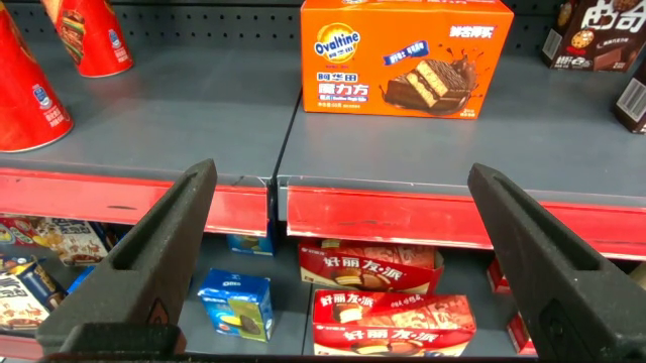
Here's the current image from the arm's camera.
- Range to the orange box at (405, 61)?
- 0.284 m.
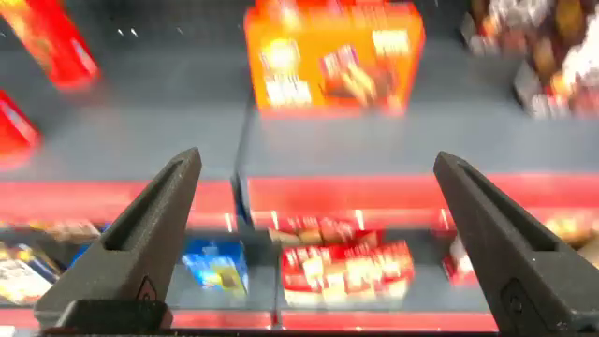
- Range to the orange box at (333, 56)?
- 0.306 m.
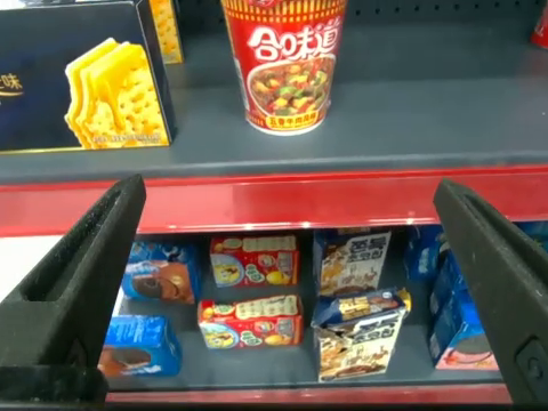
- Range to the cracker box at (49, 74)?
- 0.247 m.
